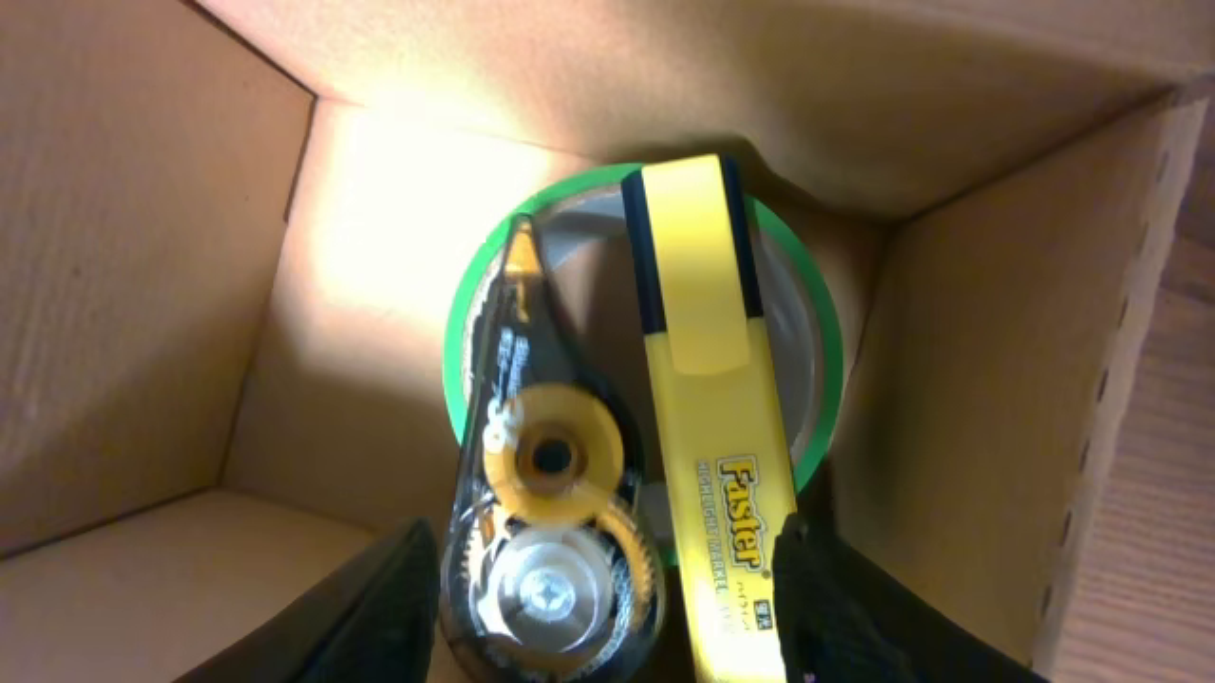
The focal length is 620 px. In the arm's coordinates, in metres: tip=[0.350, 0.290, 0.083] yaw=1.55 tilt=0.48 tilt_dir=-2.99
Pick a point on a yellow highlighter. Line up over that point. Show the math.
Yellow highlighter: pixel (731, 494)
Where the gripper would land: (614, 518)
Offset right in the picture ≈ 0.023 m
Offset up in the picture ≈ 0.005 m
Picture right, in the arm's axes = (cos(yaw), sin(yaw)) = (cos(1.55), sin(1.55)) = (0.021, 1.000)
Picture up, in the arm's axes = (-sin(yaw), cos(yaw)) = (-1.000, 0.021)
Move = offset right × picture right + offset up × picture up = 0.023 × (0.021, 1.000) + 0.005 × (-1.000, 0.021) = (-0.005, 0.023) m
Goal = tip + move = (0.350, 0.290) + (-0.005, 0.023) = (0.345, 0.313) m
Length of the move = √((-0.005)² + 0.023²) = 0.024 m
Already lined up (within 0.02 m)? 0.024 ≥ 0.02, so no
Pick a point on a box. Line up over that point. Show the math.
Box: pixel (272, 158)
Where the gripper would land: (614, 518)
Offset right in the picture ≈ -0.106 m
Offset up in the picture ≈ 0.091 m
Picture right, in the arm's axes = (cos(yaw), sin(yaw)) = (cos(1.55), sin(1.55)) = (0.021, 1.000)
Picture up, in the arm's axes = (-sin(yaw), cos(yaw)) = (-1.000, 0.021)
Move = offset right × picture right + offset up × picture up = -0.106 × (0.021, 1.000) + 0.091 × (-1.000, 0.021) = (-0.093, -0.104) m
Goal = tip + move = (0.350, 0.290) + (-0.093, -0.104) = (0.257, 0.186) m
Length of the move = √((-0.093)² + (-0.104)²) = 0.140 m
Already lined up (within 0.02 m)? 0.140 ≥ 0.02, so no
